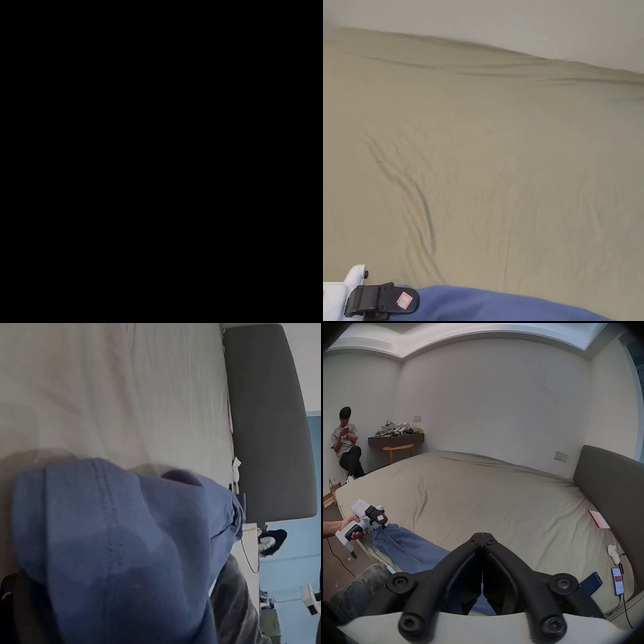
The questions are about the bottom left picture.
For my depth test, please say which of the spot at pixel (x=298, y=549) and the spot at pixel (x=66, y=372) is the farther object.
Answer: the spot at pixel (x=298, y=549)
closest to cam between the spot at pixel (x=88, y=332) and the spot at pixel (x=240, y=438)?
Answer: the spot at pixel (x=88, y=332)
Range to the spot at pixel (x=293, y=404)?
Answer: 102.1 cm
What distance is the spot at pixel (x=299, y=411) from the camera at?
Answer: 100.1 cm
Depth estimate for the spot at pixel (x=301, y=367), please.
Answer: 104.1 cm
